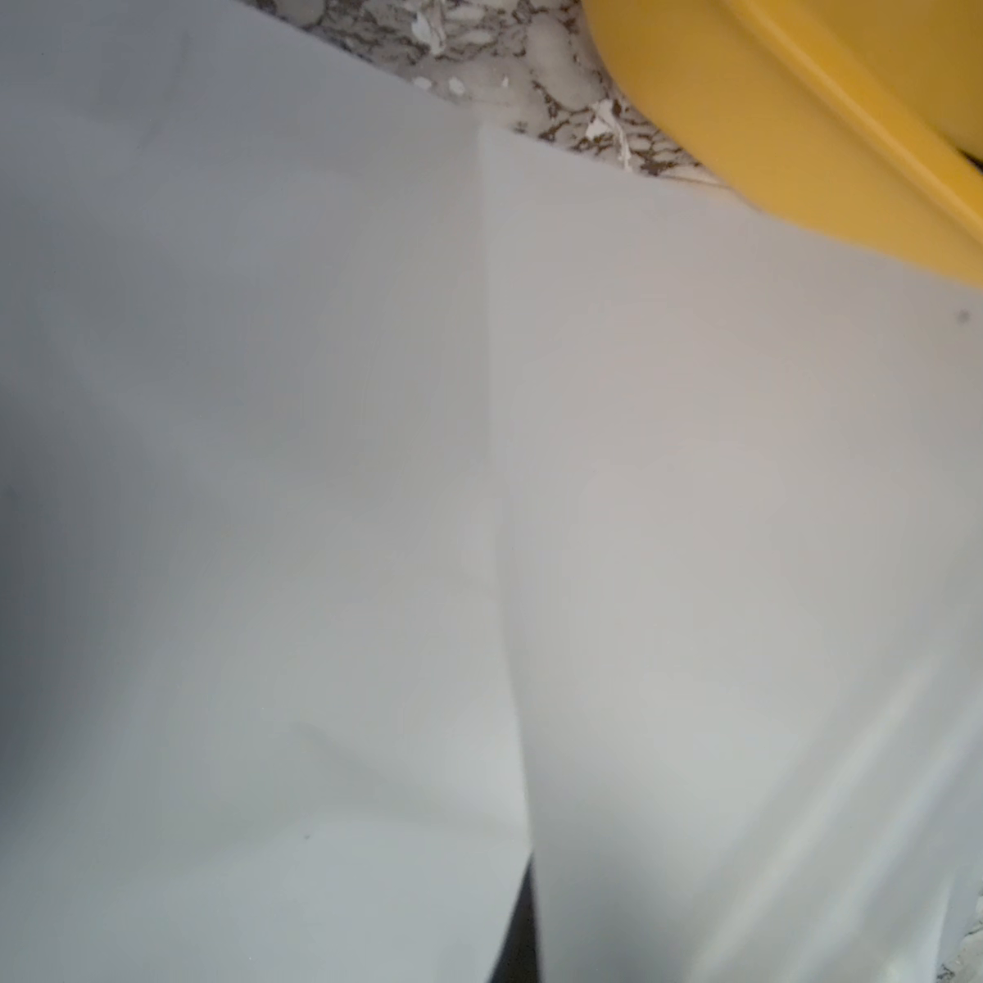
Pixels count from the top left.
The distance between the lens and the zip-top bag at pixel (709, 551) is 18.8 cm.
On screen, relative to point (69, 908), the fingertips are higher.
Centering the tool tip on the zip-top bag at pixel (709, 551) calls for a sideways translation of 4.8 cm right.
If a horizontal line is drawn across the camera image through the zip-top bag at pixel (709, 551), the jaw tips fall below it.
